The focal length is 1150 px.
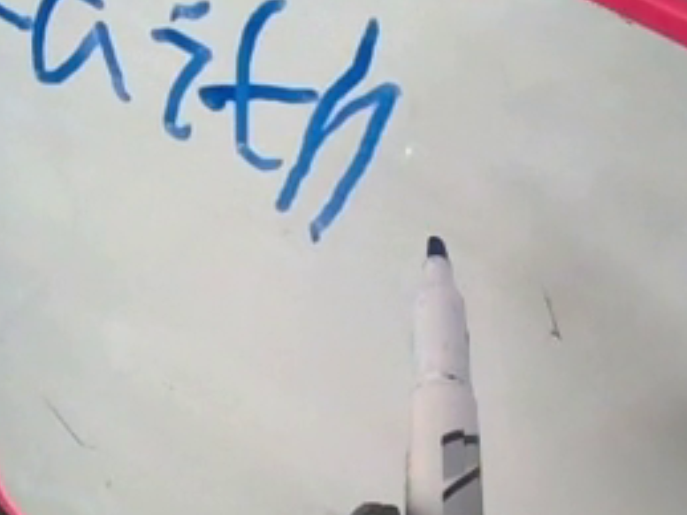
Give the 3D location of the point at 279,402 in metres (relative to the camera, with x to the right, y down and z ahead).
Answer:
(-0.015, 0.036, 0.284)

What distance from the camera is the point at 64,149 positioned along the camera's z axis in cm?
29.0

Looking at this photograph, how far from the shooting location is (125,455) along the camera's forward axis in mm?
347

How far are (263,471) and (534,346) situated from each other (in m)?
0.11

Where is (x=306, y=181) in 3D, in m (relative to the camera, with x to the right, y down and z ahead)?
(-0.007, -0.015, 0.242)

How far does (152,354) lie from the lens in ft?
1.02

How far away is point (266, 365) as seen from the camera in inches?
11.07

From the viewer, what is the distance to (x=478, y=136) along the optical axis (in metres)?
0.21

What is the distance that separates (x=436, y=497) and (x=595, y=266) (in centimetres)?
8.0

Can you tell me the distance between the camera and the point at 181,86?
0.25 m

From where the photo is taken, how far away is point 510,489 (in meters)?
0.24

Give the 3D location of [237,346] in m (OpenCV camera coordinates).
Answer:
(-0.025, 0.022, 0.285)

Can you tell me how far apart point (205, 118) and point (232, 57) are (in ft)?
0.06

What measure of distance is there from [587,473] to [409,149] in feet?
0.24

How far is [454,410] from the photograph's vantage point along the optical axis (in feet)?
0.49

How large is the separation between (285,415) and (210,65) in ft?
0.29

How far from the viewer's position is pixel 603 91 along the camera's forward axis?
0.19 meters
